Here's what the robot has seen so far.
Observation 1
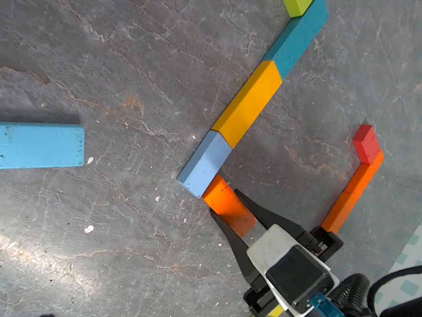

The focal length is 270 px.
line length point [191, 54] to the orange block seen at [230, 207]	15.5 centimeters
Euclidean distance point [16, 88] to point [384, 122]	55.7 centimeters
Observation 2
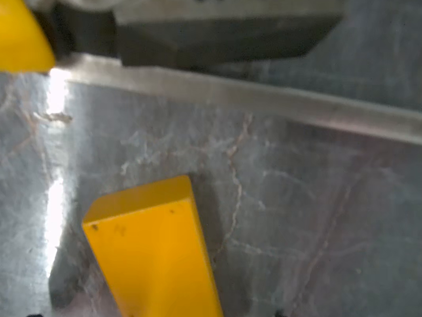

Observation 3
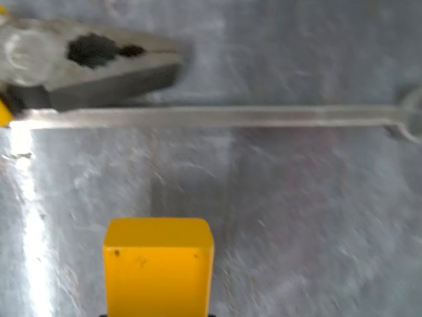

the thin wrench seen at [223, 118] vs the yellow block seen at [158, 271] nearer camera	The yellow block
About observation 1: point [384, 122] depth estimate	53.1 centimeters
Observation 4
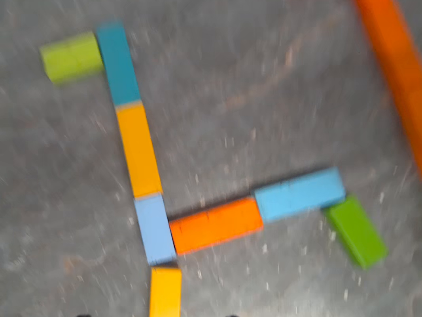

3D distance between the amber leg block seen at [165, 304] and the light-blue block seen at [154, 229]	6.6 centimeters
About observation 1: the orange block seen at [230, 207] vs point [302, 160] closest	The orange block seen at [230, 207]
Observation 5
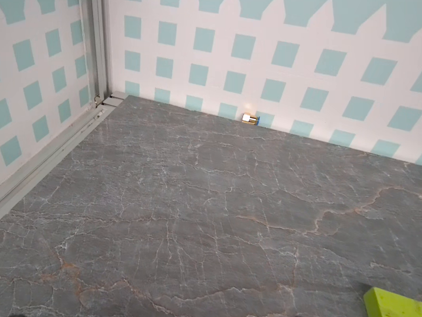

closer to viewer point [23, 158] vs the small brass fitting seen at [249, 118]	Point [23, 158]
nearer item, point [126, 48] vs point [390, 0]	Point [390, 0]
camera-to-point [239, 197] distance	30.3 centimeters
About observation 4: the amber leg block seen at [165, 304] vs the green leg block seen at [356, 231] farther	The green leg block
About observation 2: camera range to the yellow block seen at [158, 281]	6.9 centimeters
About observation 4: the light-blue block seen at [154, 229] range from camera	25.1 centimeters
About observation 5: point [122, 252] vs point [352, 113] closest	Point [122, 252]
